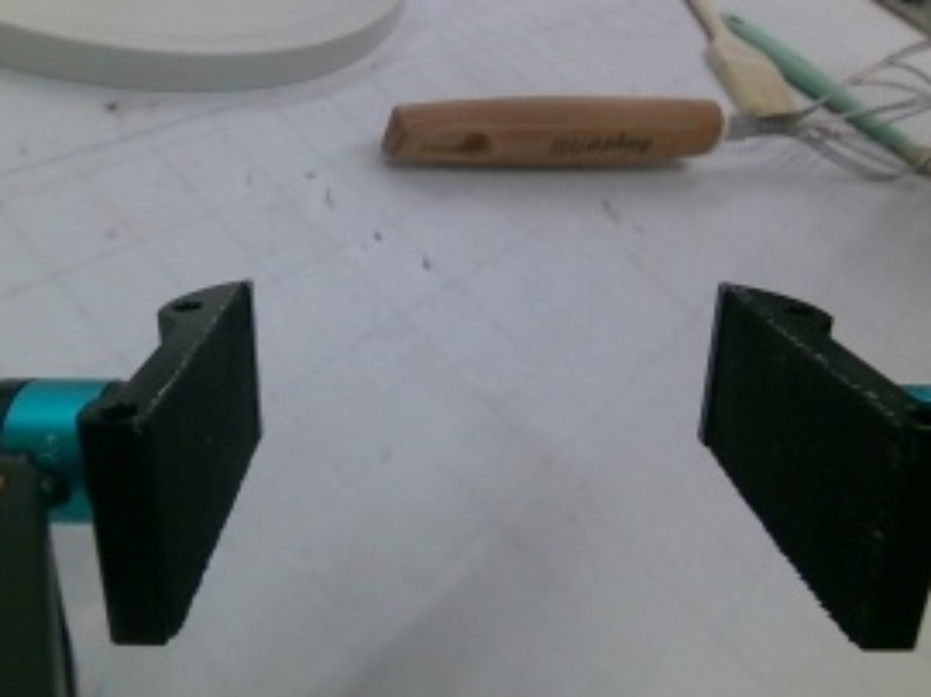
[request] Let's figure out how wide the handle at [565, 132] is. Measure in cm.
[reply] roughly 1.9 cm
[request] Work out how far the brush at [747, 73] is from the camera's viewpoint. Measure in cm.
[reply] The camera is 32.5 cm from the brush at [747, 73].
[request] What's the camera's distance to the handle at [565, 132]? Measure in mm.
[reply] Approximately 223 mm.
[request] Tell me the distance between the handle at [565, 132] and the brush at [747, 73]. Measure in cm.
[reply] Straight line: 15.1 cm.
